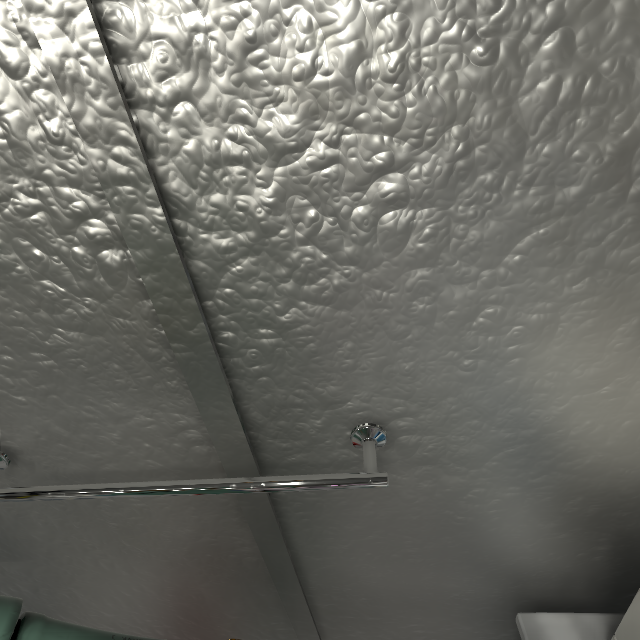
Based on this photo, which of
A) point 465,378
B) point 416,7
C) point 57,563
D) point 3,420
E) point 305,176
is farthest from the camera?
point 57,563

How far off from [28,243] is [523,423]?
609 millimetres

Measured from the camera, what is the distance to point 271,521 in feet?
1.962

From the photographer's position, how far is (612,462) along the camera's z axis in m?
0.486

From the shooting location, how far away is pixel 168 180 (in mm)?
346

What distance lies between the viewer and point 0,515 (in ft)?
2.208

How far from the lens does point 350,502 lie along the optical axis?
576 mm

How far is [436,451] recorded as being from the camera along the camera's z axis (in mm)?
501

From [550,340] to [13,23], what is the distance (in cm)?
57.0

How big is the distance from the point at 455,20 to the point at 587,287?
27.1 cm

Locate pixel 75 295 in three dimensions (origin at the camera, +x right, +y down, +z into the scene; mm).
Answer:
(-278, -28, 416)

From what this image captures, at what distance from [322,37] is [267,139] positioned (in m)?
0.086

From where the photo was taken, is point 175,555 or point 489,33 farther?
point 175,555

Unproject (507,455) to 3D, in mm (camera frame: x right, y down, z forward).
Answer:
(253, 183, 495)

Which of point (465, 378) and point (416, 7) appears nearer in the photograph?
point (416, 7)

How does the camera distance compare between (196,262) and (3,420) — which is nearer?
(196,262)

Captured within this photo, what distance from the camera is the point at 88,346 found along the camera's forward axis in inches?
17.83

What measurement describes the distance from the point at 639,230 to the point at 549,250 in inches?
2.99

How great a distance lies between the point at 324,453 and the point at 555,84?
477mm

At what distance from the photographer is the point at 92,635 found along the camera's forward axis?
35.5 centimetres

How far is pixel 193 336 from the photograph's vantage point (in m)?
0.421

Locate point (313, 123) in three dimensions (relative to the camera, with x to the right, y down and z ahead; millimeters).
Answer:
(-6, -167, 312)

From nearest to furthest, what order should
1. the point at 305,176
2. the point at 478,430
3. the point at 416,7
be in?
the point at 416,7 < the point at 305,176 < the point at 478,430
